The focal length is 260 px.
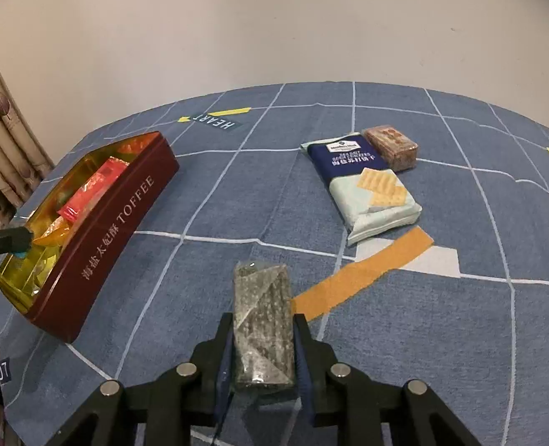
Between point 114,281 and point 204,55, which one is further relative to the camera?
point 204,55

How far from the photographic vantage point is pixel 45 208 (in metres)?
0.25

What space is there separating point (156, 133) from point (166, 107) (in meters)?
0.32

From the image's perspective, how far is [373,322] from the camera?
12.6 cm

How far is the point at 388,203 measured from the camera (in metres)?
0.16

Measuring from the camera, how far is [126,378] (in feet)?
0.40

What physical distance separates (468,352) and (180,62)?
614mm

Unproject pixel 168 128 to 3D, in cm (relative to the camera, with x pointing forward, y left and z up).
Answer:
(39.9, 18.0, 16.9)

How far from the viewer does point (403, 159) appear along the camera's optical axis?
0.20 m

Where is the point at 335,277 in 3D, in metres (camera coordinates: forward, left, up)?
(0.150, -0.037, -0.032)

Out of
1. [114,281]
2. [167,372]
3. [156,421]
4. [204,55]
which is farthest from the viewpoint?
[204,55]

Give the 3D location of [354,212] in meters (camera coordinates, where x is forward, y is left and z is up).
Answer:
(0.162, -0.052, 0.008)

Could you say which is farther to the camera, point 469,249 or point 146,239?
point 146,239

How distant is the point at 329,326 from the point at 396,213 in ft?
0.28

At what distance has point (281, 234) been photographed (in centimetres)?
18.1

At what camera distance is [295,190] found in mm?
212

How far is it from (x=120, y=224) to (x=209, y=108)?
294mm

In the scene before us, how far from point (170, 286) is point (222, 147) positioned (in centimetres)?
18.6

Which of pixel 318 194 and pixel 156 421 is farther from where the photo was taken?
pixel 318 194

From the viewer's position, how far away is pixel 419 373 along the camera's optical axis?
0.10 metres

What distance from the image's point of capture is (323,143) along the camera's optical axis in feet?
0.74

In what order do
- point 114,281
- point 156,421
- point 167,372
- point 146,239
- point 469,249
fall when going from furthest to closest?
point 146,239, point 114,281, point 469,249, point 167,372, point 156,421

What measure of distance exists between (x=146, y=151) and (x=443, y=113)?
1.236ft
